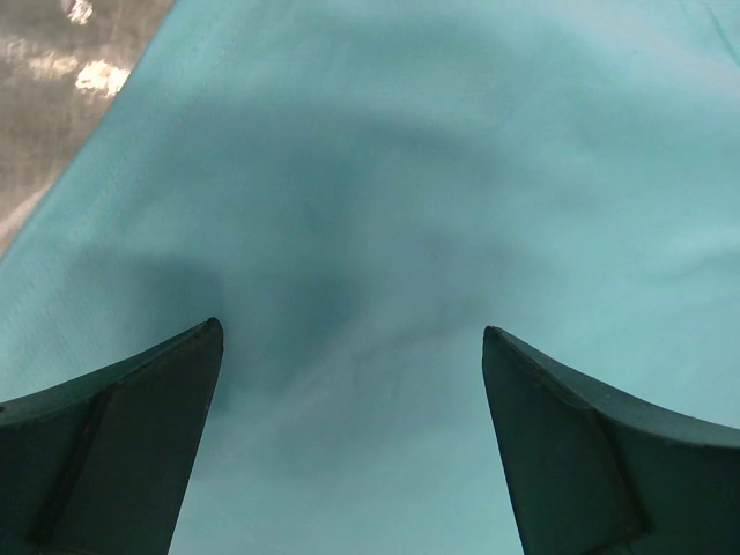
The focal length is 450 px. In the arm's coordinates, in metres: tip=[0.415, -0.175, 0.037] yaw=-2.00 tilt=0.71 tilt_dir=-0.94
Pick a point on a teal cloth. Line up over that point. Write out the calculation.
Teal cloth: at (363, 182)
Spot straight below the gripper: (330, 312)
Gap right in the image: about 0.011 m
Gap up in the image: about 0.048 m
Image right, in the arm's axes = (cos(yaw), sin(yaw)) = (cos(-2.00), sin(-2.00)) = (-0.416, -0.909)
Image up, in the arm's axes = (-sin(yaw), cos(yaw)) = (0.909, -0.416)
Move = gap right * image right + gap up * image up = 0.011 * (-0.416, -0.909) + 0.048 * (0.909, -0.416) = (0.039, -0.030) m
Goal = tip + move = (0.415, -0.175) + (0.039, -0.030) = (0.454, -0.205) m
Length of the move = sqrt(0.039^2 + (-0.030)^2) = 0.049 m
Lined up before moving (within 0.02 m)? 0.049 >= 0.02, so no
